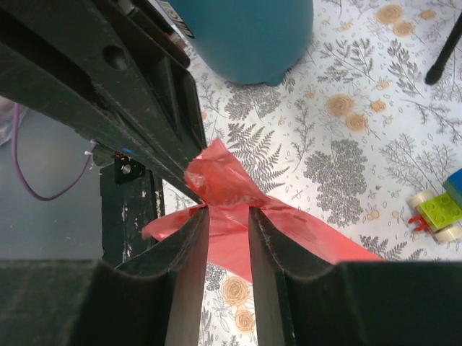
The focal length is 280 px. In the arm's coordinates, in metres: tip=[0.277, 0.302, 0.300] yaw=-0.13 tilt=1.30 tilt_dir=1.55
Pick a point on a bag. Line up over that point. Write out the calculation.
Bag: pixel (215, 176)
Spot straight below the gripper: (305, 265)
Error right in the picture ≈ 0.000 m
Error up in the picture ≈ 0.014 m
Picture right, in the arm's axes = (cos(yaw), sin(yaw)) = (cos(-0.13), sin(-0.13)) = (0.992, -0.130)
Picture up, in the arm's axes = (-sin(yaw), cos(yaw)) = (0.130, 0.992)
Move = error right × picture right + error up × picture up = 0.000 × (0.992, -0.130) + 0.014 × (0.130, 0.992) = (0.002, 0.014) m
New position = tip + move = (0.277, 0.302) + (0.002, 0.014) = (0.279, 0.316) m
Length of the move = √(0.002² + 0.014²) = 0.014 m
Lined up to begin with (within 0.02 m)? 0.014 < 0.02, so yes
